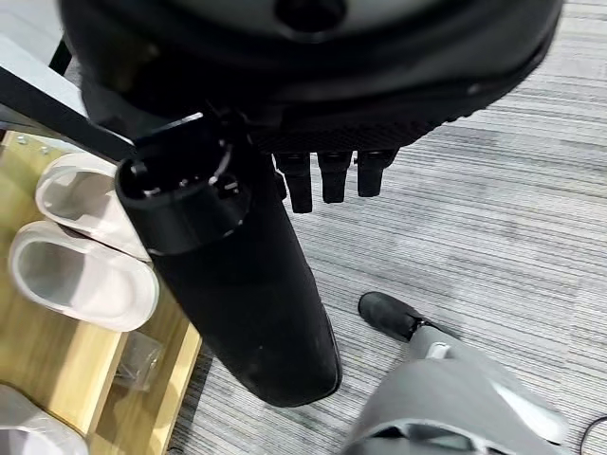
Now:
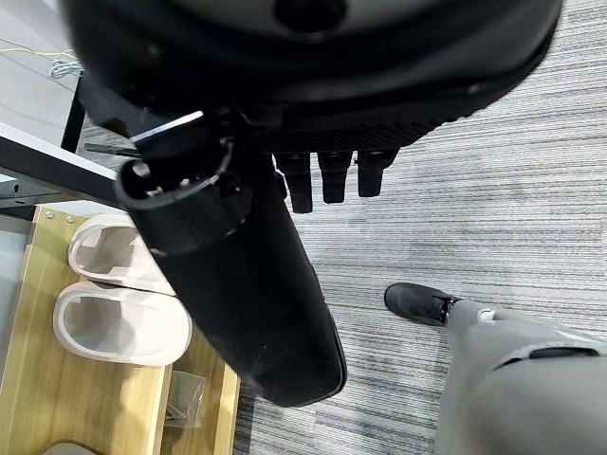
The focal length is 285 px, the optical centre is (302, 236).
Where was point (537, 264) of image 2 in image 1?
[510, 305]
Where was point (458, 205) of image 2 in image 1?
[451, 229]
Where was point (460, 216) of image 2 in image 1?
[450, 241]
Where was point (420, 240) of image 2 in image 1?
[407, 255]
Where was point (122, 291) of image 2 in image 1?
[89, 243]
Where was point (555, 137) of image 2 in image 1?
[561, 186]
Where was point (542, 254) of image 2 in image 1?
[517, 296]
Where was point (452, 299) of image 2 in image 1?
[423, 320]
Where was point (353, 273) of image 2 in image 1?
[333, 272]
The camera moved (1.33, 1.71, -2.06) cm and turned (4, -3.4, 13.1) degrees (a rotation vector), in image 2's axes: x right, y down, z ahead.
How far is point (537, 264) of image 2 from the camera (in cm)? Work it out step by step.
Match in image 1: (510, 305)
Lens distortion: small
Corrected for the turn = (510, 305) rotated by (-4, 3.4, -13.1) degrees = (554, 276)
Parallax in x = 554 - 537 = 17 px
Pixels from centre = 554 - 302 = 252 px
Depth = (focal length × move right - pixels from centre × move ahead) / parallax = (285 × 1.33 - 252 × (-2.06)) / 17 = (379.05 - (-519.12)) / 17 = 898.17 / 17 = 52.8 cm
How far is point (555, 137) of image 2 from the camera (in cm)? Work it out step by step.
Match in image 1: (561, 186)
Lens distortion: small
Corrected for the turn = (561, 186) rotated by (-4, 3.4, -13.1) degrees = (572, 143)
Parallax in x = 572 - 555 = 17 px
Pixels from centre = 572 - 302 = 270 px
Depth = (focal length × move right - pixels from centre × move ahead) / parallax = (285 × 1.33 - 270 × (-2.06)) / 17 = (379.05 - (-556.2)) / 17 = 935.25 / 17 = 55.0 cm
